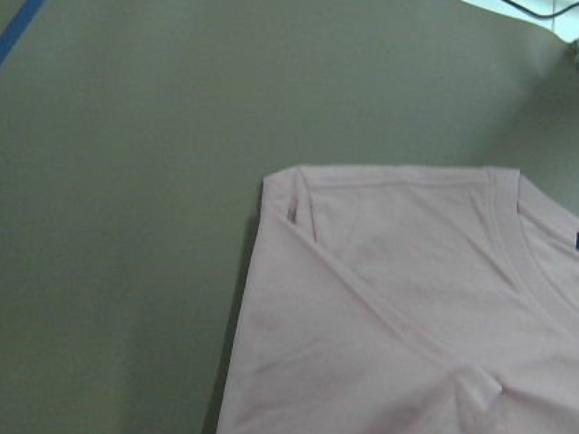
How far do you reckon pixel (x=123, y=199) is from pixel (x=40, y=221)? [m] Approximately 0.044 metres.
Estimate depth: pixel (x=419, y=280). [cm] Approximately 37.4 centimetres.
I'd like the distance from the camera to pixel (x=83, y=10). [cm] Approximately 40.1 centimetres.
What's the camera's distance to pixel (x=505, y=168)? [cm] Approximately 42.9 centimetres.
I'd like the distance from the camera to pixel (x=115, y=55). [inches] Approximately 15.4 inches.
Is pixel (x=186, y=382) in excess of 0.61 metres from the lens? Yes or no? No.
